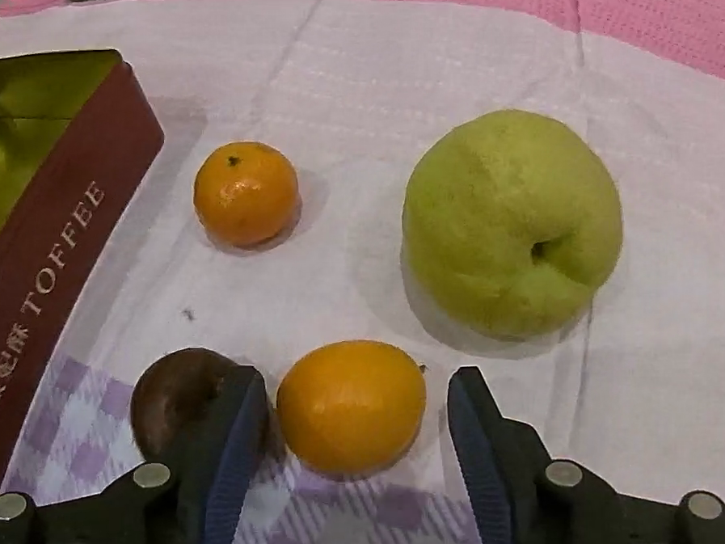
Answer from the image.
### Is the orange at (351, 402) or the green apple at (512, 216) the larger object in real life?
The green apple.

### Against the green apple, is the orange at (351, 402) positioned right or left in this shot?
Left.

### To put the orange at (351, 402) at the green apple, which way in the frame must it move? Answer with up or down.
Up.

